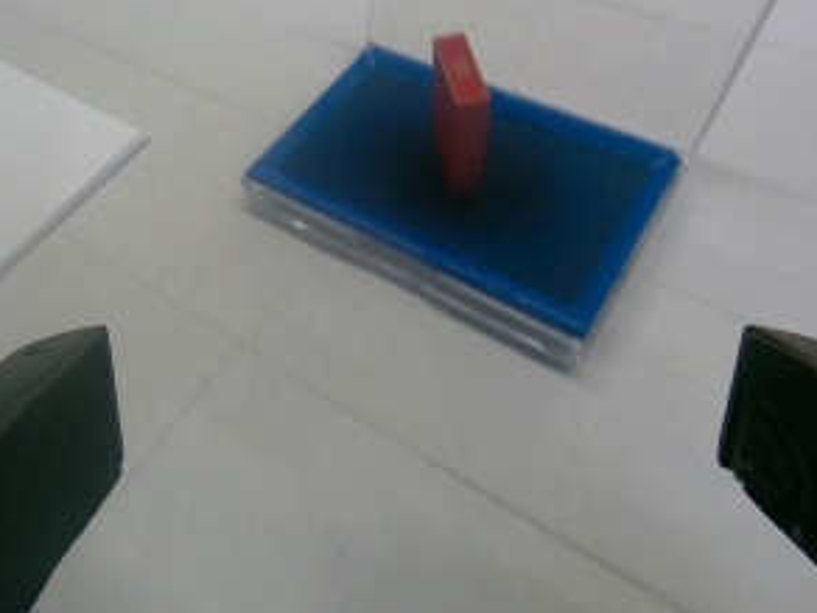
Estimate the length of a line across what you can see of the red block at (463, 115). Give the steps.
True size ≈ 5.0 cm
Endpoints: (463, 34), (463, 197)
Size in pixels = 197 - 34 = 163 px
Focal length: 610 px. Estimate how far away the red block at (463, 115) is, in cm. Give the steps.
Distance = focal length × true size / size in pixels = 610 × 5.0 / 163 = 18.7 cm
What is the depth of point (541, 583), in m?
0.161
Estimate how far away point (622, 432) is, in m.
0.179
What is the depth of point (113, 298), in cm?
22.2
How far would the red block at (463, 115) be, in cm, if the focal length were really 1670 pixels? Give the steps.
Distance = focal length × true size / size in pixels = 1670 × 5.0 / 163 = 51.2 cm
